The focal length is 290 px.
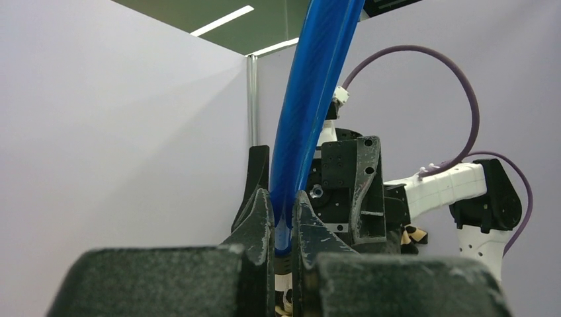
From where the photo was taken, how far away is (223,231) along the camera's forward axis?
1051 mm

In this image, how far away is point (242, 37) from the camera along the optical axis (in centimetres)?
222.2

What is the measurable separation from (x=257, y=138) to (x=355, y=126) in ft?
1.392

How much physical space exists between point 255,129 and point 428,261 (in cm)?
116.1

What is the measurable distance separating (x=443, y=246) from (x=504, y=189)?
0.391 meters

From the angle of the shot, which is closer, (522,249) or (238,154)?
(522,249)

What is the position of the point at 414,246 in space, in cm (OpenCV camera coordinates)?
(37.5, 25.4, 82.3)

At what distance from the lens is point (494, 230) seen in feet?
1.562

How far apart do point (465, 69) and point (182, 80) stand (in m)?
0.843

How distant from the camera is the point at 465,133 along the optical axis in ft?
2.502

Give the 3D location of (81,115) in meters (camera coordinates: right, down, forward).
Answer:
(-0.506, -0.108, 0.702)

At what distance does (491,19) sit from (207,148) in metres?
0.914

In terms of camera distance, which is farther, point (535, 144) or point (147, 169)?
point (147, 169)

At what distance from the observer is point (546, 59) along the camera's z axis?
26.22 inches

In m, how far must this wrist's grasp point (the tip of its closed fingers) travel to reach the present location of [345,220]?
0.162

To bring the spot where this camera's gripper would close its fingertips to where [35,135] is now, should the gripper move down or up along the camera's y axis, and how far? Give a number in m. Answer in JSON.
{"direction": "up", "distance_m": 0.072}

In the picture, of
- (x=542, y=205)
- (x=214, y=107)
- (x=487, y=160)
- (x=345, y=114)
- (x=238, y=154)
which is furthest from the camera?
(x=238, y=154)

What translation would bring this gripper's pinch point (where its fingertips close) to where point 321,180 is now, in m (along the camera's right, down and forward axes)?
(0.039, 0.005, 0.160)

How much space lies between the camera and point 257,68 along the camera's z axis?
3.893 ft

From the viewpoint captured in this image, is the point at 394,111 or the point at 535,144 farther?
the point at 394,111

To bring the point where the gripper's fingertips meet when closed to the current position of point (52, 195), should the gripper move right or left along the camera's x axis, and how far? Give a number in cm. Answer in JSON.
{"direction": "left", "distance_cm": 53.5}

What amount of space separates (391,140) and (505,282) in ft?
1.524

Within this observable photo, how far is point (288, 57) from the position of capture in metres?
1.094

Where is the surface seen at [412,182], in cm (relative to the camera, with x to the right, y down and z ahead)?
(19.1, 3.6, 42.6)

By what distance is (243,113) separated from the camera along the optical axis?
116.8cm

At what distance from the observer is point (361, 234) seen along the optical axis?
0.250 m

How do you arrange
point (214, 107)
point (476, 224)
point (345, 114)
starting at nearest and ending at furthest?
point (476, 224) < point (345, 114) < point (214, 107)
